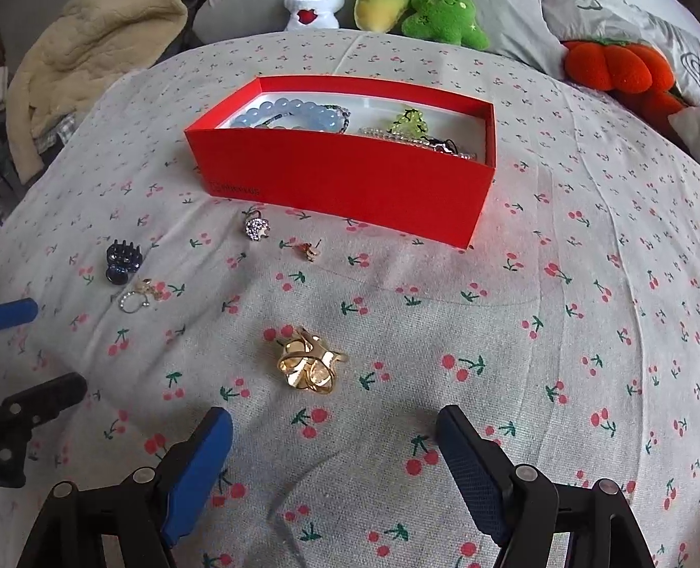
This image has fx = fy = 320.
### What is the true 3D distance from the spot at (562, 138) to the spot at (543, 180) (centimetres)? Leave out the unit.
13.5

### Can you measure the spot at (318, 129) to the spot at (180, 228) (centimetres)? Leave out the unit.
10.7

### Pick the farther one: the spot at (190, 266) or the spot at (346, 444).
spot at (190, 266)

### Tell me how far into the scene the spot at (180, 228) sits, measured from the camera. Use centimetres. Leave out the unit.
18.0

